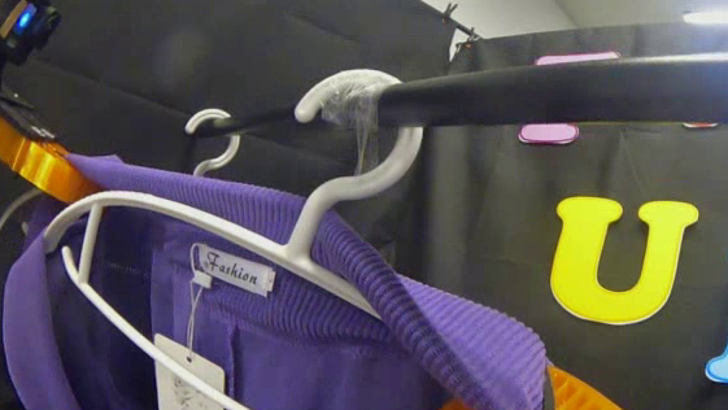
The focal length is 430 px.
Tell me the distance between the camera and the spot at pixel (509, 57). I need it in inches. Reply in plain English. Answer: It's roughly 44.8 inches from the lens.
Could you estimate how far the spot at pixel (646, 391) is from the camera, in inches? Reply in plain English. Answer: About 21.0 inches.
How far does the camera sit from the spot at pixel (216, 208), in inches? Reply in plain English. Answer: Somewhere near 8.0 inches.
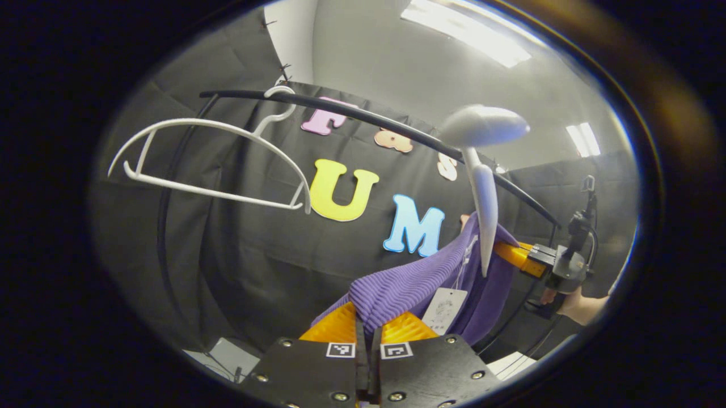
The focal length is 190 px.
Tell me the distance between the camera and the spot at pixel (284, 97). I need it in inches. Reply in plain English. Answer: It's roughly 8.2 inches from the lens.
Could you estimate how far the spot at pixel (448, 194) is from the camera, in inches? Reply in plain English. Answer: About 45.8 inches.
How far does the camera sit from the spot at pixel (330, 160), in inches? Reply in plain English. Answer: Somewhere near 37.8 inches.
